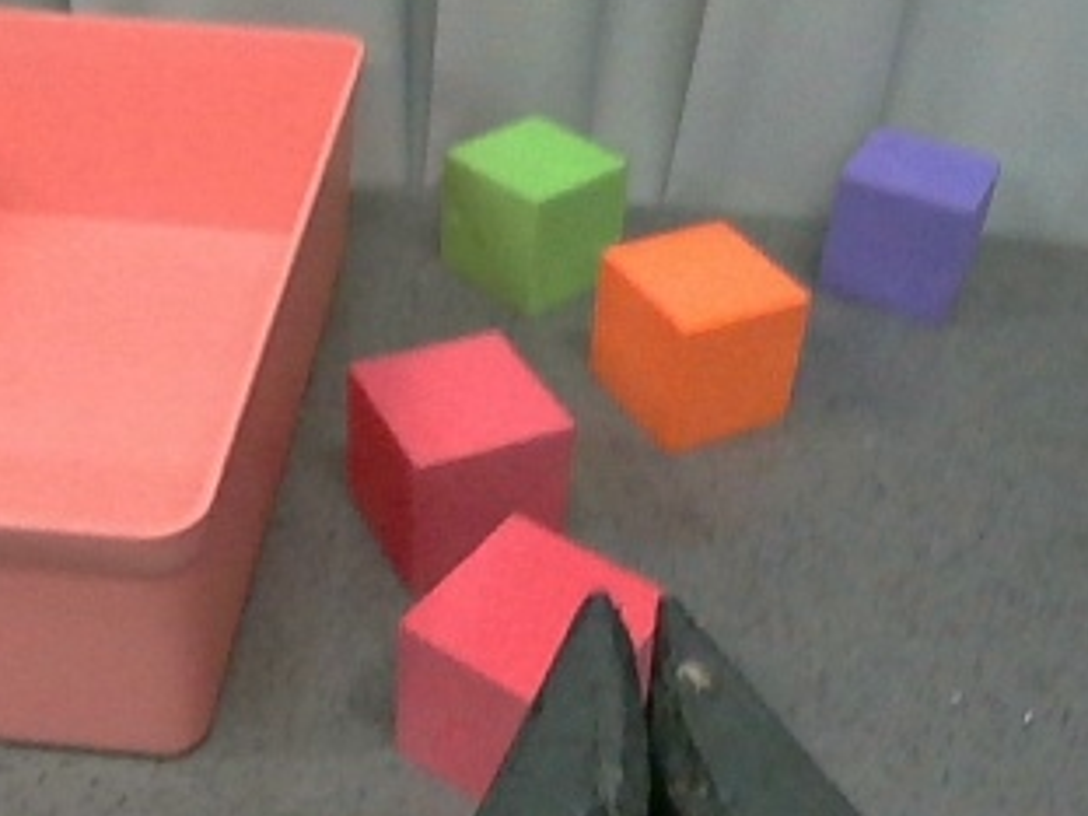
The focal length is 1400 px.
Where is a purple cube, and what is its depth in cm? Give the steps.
Position in the image: (911, 194)
Edges: (883, 306), (930, 137)
Size in pixels = √((930 - 883)² + (306 - 137)²) = 175 px
Real size ≈ 8.1 cm
Depth = focal length · real size / size in pixels = 1400 · 8.1 / 175 = 64.8 cm
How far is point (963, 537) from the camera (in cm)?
52.3
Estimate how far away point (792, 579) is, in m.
0.499
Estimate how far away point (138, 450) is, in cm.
53.5
